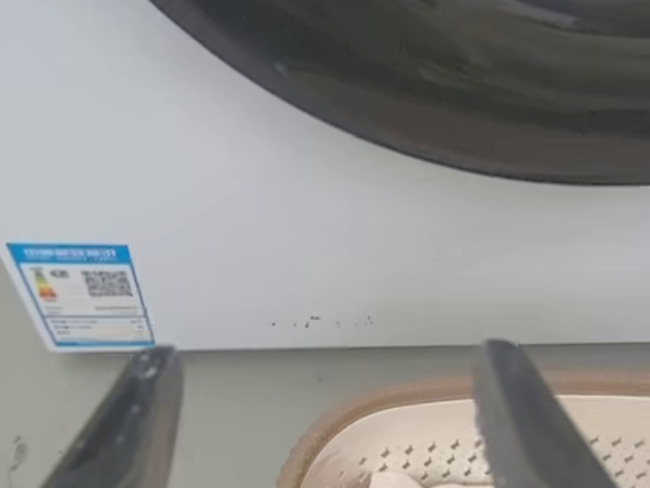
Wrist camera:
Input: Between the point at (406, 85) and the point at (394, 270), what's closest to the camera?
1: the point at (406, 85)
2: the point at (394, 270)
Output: 1
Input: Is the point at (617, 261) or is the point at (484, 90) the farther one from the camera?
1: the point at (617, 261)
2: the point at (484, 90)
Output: 1
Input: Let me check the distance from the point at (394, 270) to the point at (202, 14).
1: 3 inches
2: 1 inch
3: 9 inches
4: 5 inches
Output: 3
